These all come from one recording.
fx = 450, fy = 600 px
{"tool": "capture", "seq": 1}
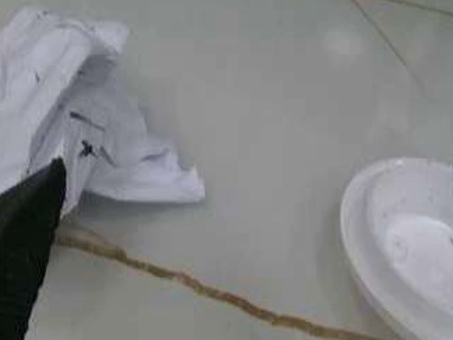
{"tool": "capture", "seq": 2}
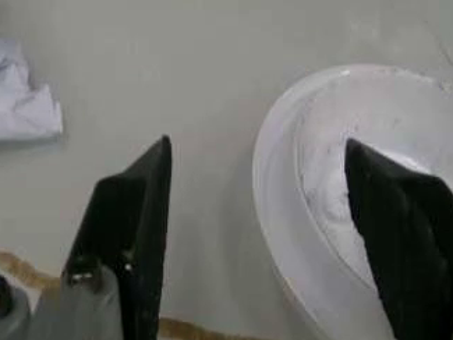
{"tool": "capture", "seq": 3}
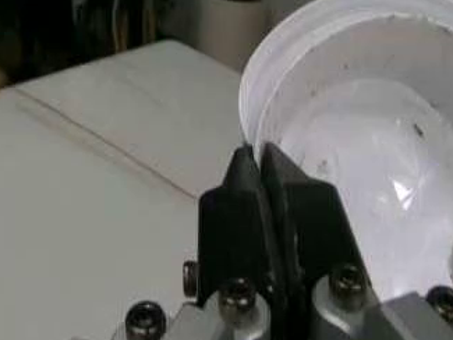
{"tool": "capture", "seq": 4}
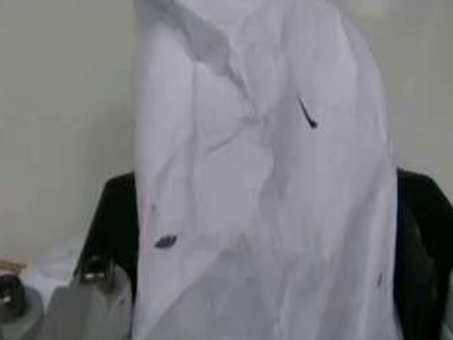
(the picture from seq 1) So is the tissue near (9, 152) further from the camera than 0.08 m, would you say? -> Yep.
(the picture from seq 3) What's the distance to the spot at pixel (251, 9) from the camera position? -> 2.391 m.
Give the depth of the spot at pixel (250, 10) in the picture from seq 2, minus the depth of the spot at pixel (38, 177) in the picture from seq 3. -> -0.387 m.
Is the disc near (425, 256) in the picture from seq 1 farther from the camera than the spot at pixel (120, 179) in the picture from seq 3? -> Nope.
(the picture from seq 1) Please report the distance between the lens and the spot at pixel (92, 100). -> 0.215 m.
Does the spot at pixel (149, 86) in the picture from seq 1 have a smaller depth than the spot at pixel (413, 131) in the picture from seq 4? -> Nope.
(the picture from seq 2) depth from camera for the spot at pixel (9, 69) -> 0.155 m.
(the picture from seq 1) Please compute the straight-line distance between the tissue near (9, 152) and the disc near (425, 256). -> 0.183 m.
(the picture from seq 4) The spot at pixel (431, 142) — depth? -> 0.167 m.
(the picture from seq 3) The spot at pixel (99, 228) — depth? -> 0.529 m.
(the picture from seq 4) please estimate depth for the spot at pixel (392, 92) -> 0.186 m.
